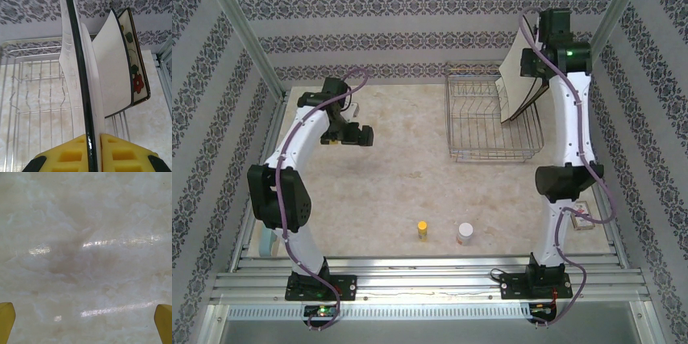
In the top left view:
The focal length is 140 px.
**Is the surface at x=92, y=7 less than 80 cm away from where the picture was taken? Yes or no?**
Yes

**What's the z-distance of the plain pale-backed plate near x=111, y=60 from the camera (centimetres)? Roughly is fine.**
~29 cm

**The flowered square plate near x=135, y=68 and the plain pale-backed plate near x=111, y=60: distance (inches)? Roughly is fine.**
~2 in

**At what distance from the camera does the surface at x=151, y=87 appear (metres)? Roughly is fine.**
~0.46 m

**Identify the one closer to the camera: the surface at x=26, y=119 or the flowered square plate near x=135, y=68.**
The flowered square plate near x=135, y=68

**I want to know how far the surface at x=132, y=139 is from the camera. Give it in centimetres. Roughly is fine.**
~40 cm

